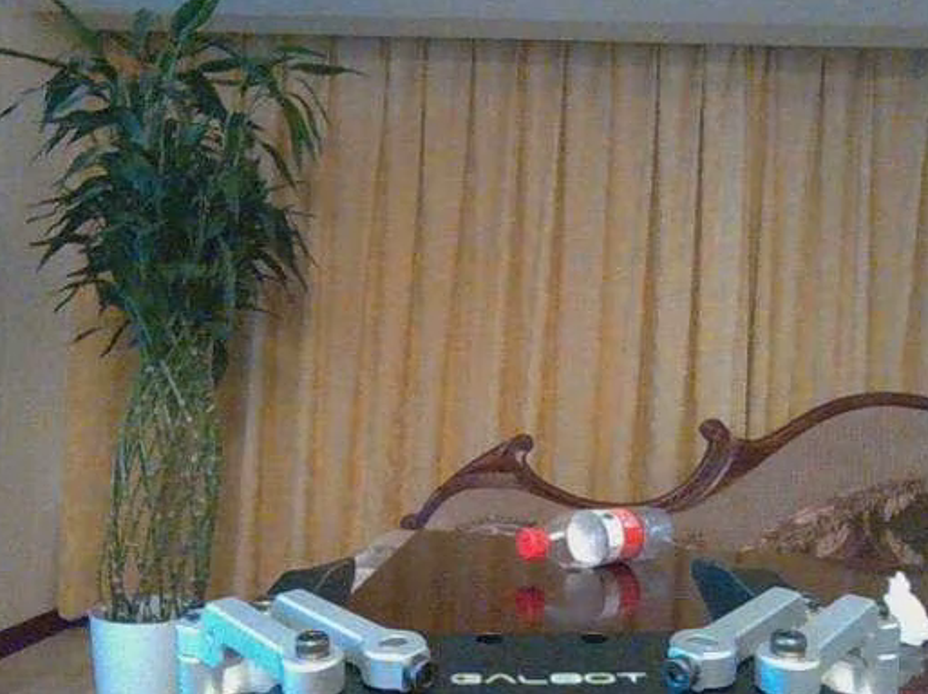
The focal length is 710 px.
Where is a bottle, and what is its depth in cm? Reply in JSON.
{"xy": [585, 537], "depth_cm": 78.4}
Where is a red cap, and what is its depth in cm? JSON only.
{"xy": [532, 543], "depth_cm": 73.1}
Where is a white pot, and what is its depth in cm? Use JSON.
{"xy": [134, 655], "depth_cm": 192.1}
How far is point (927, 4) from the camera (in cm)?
221.0
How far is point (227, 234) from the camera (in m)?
2.02
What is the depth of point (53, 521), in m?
2.72
